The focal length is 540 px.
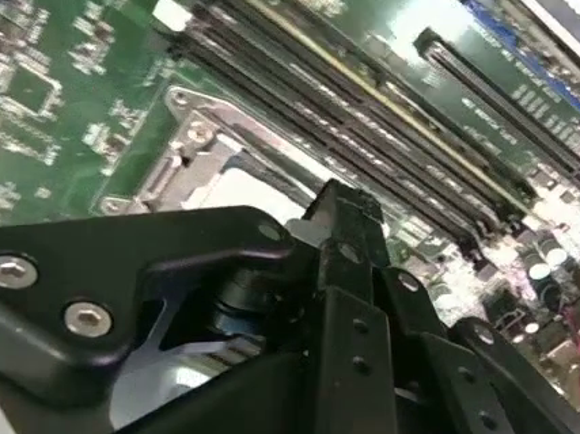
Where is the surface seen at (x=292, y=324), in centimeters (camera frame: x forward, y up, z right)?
(11.1, -2.3, 0.1)

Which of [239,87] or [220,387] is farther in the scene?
[239,87]

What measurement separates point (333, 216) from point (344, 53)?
72 mm

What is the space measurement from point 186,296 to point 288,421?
0.126 ft

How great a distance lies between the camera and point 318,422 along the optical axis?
6.9 cm

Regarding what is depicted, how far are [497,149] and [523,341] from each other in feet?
0.339

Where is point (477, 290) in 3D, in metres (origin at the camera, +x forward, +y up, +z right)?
(0.241, -0.034, 0.085)

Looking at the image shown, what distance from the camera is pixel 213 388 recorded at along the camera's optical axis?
0.253 feet

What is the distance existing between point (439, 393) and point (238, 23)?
14.0 centimetres

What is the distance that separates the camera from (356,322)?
95mm

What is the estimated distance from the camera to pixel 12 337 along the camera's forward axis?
6.8cm

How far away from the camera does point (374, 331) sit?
3.72 inches

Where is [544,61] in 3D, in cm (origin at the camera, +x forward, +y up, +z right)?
(14.0, 4.1, 6.6)

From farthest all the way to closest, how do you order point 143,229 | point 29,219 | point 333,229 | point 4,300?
point 29,219 > point 333,229 > point 143,229 > point 4,300

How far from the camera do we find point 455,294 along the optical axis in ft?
0.781

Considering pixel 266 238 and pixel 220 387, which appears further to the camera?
pixel 266 238

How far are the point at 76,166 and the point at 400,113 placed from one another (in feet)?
0.416

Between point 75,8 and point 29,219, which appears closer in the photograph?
point 75,8

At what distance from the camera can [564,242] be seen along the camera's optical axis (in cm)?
22.6

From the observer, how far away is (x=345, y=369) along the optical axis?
0.081 m

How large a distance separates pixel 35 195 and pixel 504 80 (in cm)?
18.8

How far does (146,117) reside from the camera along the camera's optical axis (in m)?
0.204

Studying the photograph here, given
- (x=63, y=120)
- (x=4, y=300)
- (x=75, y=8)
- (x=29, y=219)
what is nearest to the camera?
(x=4, y=300)
